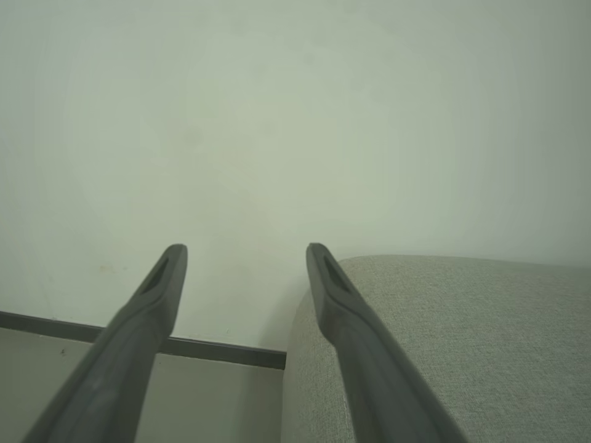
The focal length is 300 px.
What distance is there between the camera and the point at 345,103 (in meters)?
0.388

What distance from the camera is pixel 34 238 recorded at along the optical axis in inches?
19.51

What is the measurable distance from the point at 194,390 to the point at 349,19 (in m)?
0.620

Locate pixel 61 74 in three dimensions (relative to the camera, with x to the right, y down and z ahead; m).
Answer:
(-0.315, -0.202, 0.383)

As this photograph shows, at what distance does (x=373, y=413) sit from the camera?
0.201 feet

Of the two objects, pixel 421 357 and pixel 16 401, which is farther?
pixel 16 401

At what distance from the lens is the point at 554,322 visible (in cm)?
28.2

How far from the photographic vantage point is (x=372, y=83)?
0.378 meters

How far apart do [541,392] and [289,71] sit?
38.3 centimetres

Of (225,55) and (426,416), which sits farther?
(225,55)

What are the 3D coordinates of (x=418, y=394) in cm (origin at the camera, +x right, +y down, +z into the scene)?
(2.5, 3.5, 6.1)

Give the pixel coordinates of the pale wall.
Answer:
[234,123]

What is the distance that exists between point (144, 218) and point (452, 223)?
18.15 inches

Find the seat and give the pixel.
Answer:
(479,338)

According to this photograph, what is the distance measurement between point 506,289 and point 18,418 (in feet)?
2.475

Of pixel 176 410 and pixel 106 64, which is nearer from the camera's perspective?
pixel 106 64

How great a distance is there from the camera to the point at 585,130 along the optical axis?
38.9 centimetres

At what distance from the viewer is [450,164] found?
0.414 meters

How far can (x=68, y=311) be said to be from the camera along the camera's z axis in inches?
22.40
